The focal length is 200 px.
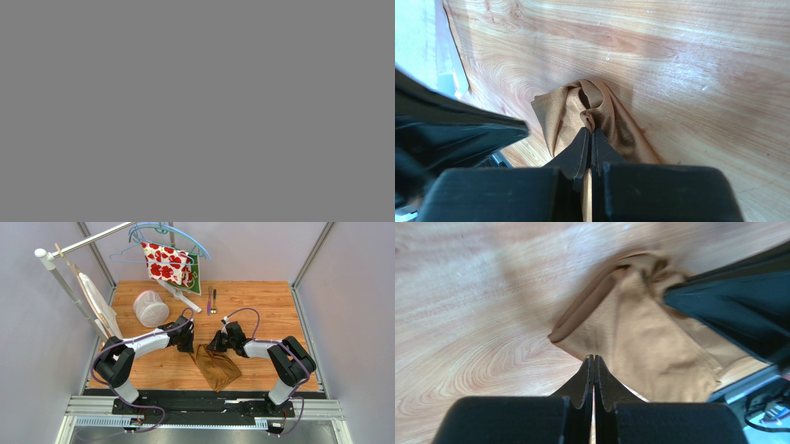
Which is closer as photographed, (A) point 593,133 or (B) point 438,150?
(A) point 593,133

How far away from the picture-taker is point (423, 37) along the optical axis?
1.208 ft

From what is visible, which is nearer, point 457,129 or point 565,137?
point 457,129

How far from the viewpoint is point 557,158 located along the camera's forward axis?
0.292 ft

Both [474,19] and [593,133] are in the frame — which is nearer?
[593,133]

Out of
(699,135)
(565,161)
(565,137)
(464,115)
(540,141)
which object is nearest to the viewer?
(565,161)

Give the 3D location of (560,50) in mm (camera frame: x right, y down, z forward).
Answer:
(-28, -58, 192)

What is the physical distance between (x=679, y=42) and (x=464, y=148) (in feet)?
0.591

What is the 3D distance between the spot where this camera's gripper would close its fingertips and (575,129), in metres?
0.035

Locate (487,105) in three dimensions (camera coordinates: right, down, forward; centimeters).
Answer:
(-20.8, -1.0, 40.2)

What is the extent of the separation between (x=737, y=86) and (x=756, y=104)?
1.2 centimetres

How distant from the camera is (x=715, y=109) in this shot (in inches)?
4.30

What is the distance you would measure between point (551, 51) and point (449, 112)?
0.105m

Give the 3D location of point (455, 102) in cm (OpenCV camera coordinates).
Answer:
(-10.8, -0.6, 15.8)

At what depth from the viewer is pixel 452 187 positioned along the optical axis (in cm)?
3.2

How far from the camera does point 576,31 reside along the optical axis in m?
0.170

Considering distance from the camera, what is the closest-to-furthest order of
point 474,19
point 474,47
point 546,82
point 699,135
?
point 699,135 → point 546,82 → point 474,19 → point 474,47

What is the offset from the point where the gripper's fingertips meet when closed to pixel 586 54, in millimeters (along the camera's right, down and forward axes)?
(-2, -65, 19)

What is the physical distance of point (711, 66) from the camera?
0.346ft

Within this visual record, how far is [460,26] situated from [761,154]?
1.634 ft

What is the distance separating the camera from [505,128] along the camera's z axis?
177 millimetres

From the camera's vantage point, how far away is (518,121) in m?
0.188

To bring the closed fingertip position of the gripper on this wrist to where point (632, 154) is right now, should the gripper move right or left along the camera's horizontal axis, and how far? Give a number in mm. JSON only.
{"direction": "right", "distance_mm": 33}

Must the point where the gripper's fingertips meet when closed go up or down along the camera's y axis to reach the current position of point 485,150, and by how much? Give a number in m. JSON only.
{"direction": "down", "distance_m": 0.020}

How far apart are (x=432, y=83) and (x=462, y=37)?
0.369 feet

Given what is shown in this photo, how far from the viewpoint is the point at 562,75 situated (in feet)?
0.653

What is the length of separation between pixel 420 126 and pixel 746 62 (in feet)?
0.664
